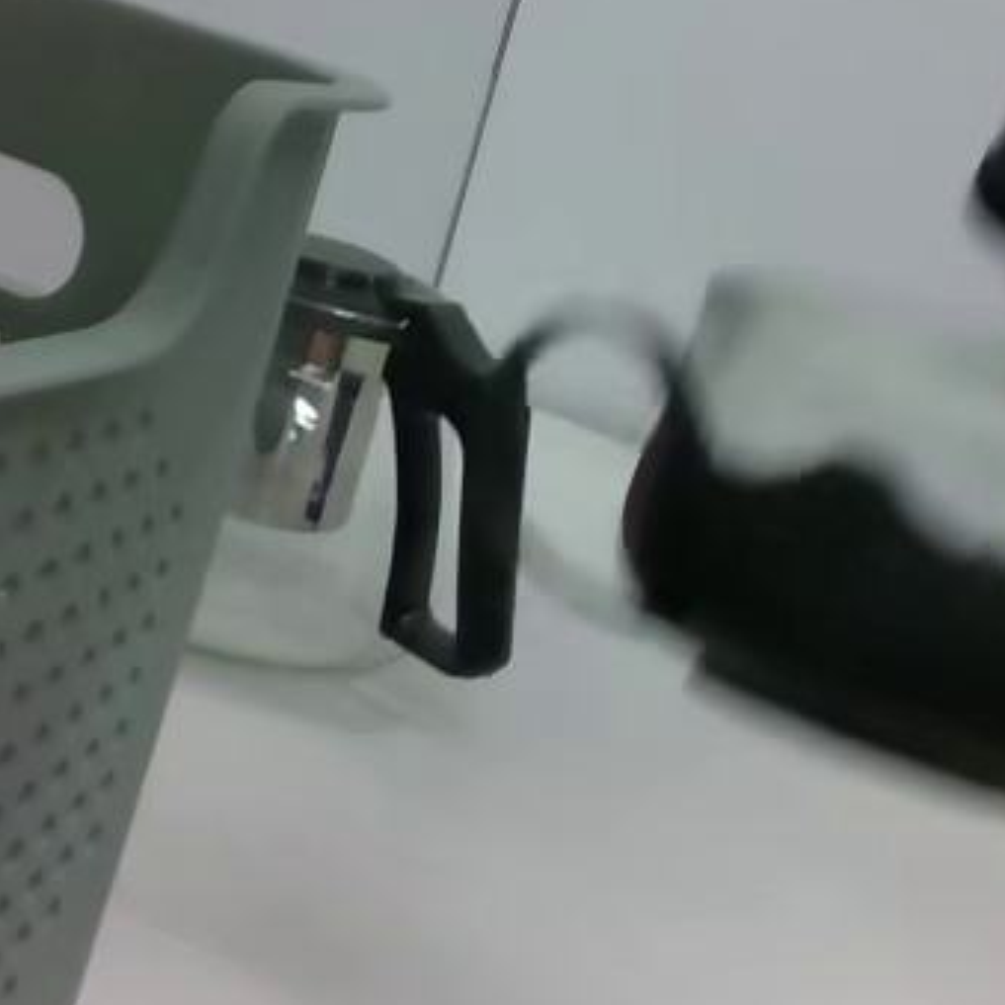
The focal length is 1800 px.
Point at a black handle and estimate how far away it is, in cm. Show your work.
Location: (443, 375)
Edge pixels: (454, 674), (459, 306)
Span in pixels = sqrt((459 - 454)^2 + (674 - 306)^2) = 368 px
True span ≈ 10.6 cm
Depth = focal length * true span / span in pixels = 1800 * 10.6 / 368 = 51.8 cm
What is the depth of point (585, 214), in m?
0.91
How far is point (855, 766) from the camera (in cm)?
58.9
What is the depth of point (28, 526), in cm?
25.0
